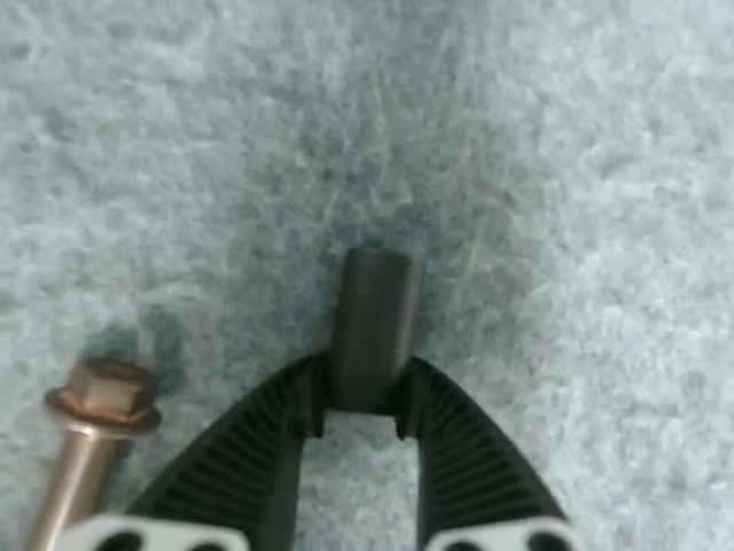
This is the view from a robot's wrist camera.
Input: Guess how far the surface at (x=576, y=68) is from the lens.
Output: 15.5 cm.
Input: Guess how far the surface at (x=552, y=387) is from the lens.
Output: 16.2 cm.
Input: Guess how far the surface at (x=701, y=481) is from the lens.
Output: 17.0 cm.
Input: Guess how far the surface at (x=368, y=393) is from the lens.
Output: 12.2 cm.
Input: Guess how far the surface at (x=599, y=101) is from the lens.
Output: 15.7 cm.
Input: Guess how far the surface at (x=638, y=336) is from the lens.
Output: 16.4 cm.
